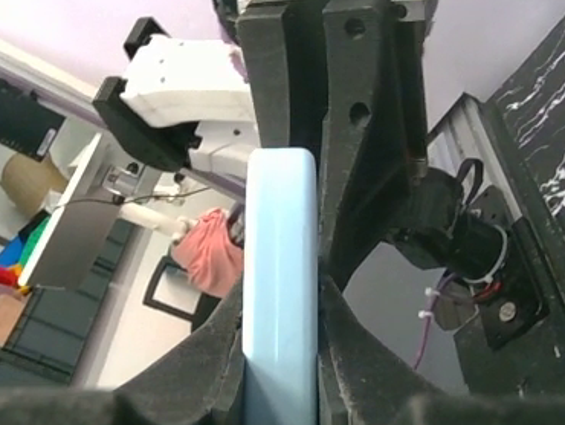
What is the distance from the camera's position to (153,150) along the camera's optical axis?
0.55 meters

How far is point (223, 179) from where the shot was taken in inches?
35.21

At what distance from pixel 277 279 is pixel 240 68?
35.9 cm

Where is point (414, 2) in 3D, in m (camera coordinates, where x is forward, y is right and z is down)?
(0.231, 0.051, -0.082)

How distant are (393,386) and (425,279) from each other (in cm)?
66.8

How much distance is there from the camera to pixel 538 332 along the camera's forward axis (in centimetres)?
52.6

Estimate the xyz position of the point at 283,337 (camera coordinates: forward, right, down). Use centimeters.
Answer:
(9.4, 0.0, 2.0)

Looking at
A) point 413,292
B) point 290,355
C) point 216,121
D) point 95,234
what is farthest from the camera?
point 95,234

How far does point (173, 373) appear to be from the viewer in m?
0.09

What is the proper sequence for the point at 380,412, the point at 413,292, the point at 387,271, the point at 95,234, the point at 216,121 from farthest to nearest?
the point at 95,234, the point at 387,271, the point at 413,292, the point at 216,121, the point at 380,412

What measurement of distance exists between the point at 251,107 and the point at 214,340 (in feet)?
1.18

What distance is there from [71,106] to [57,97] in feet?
0.07

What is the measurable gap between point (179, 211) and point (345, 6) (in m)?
1.41

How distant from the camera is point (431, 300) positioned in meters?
0.68

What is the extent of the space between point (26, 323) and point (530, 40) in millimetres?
2289

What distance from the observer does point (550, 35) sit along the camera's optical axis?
717mm

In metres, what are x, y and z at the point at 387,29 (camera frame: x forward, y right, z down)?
(0.227, 0.040, -0.070)

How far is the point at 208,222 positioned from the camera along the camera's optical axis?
5.149ft

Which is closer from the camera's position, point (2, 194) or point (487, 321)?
point (487, 321)

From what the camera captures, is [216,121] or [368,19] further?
[216,121]

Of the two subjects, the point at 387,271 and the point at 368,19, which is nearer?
the point at 368,19

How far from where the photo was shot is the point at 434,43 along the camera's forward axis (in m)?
0.79

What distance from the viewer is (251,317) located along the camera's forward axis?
0.316 feet
